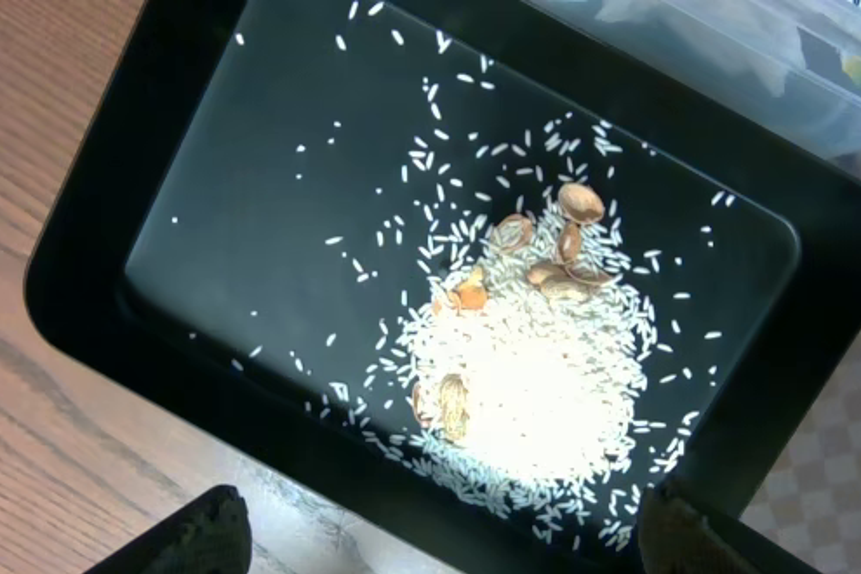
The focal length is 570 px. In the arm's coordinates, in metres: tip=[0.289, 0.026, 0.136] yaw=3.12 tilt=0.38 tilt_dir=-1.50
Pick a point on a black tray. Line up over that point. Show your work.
Black tray: at (150, 284)
Spot straight below the gripper: (448, 369)
Error right in the picture: about -0.131 m
Error up in the picture: about 0.033 m
Picture right, in the arm's axes = (cos(yaw), sin(yaw)) = (cos(3.12), sin(3.12)) = (-1.000, 0.022)
Picture up, in the arm's axes = (-sin(yaw), cos(yaw)) = (-0.022, -1.000)
Move = error right * picture right + error up * picture up = -0.131 * (-1.000, 0.022) + 0.033 * (-0.022, -1.000) = (0.130, -0.036) m
Target = tip + move = (0.289, 0.026) + (0.130, -0.036) = (0.419, -0.010) m
Length of the move = sqrt(0.130^2 + (-0.036)^2) = 0.135 m
Lined up before moving (within 0.02 m)? 0.135 >= 0.02, so no
